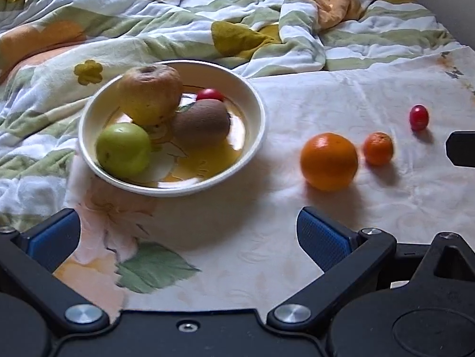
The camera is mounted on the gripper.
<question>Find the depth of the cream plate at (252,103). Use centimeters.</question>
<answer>37.5</answer>
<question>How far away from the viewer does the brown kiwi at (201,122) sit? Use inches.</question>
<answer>13.3</answer>
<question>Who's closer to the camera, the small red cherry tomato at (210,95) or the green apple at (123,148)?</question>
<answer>green apple</answer>
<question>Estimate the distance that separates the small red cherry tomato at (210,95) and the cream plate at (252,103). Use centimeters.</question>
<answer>4.8</answer>
